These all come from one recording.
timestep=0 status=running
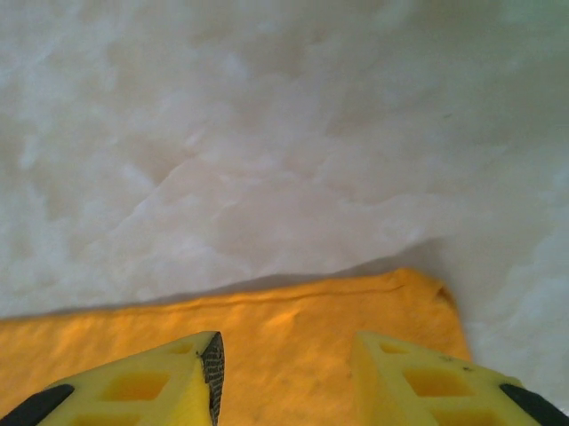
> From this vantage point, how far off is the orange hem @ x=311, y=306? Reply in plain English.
As far as I can tell, the orange hem @ x=311, y=306 is 17.6 cm from the camera.
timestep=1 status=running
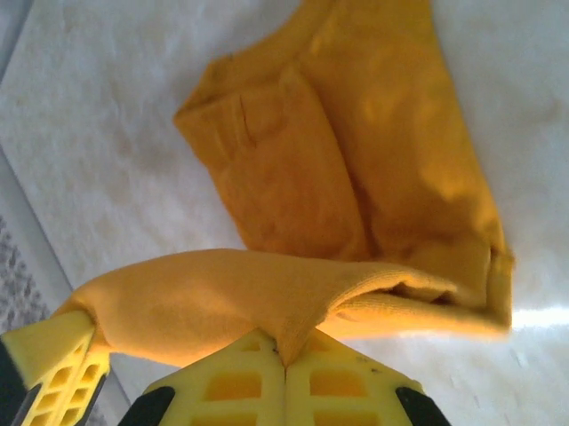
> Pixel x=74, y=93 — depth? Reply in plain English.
From where the picture was taken, pixel x=74, y=93 is about 42.4 cm away.
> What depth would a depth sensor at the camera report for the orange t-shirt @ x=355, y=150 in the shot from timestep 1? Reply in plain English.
Along the camera's viewing axis, the orange t-shirt @ x=355, y=150 in the shot from timestep 1 is 23.1 cm out.
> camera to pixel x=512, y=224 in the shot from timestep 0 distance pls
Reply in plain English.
Pixel x=512, y=224 in the shot from timestep 0 sits 14.6 cm from the camera.
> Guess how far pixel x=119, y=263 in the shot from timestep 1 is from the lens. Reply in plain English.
The camera is separated from pixel x=119, y=263 in the shot from timestep 1 by 49.6 cm.
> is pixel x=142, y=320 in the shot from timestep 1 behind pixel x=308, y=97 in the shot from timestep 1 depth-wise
No
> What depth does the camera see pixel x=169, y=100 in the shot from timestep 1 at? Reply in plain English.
Pixel x=169, y=100 in the shot from timestep 1 appears at a camera distance of 33.2 cm.
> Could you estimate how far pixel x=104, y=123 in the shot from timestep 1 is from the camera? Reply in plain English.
Seen from the camera, pixel x=104, y=123 in the shot from timestep 1 lies at a depth of 40.7 cm.
